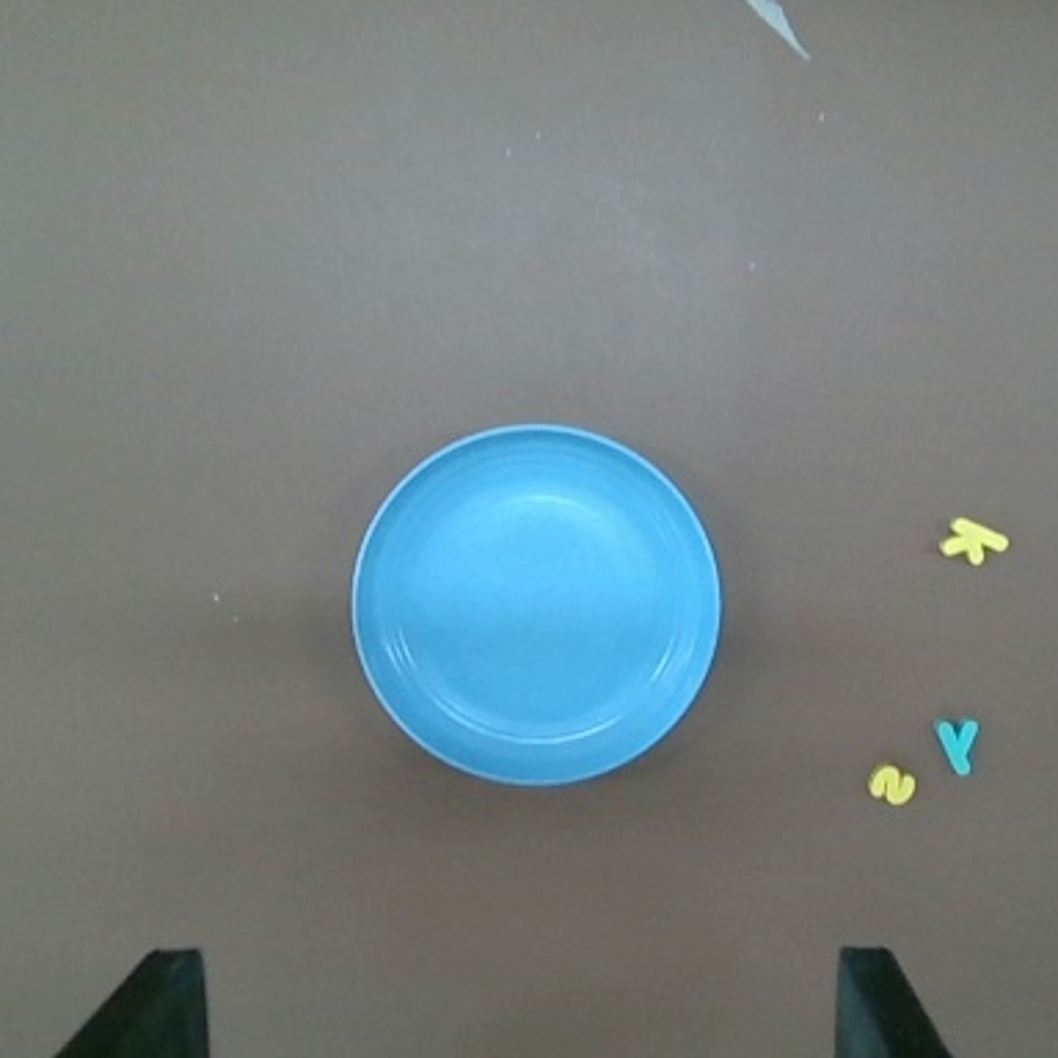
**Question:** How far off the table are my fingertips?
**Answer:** 0.438 meters

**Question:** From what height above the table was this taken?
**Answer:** 0.591 meters

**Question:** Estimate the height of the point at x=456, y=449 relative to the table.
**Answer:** 0.023 meters

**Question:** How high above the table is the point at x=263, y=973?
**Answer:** 0.000 meters

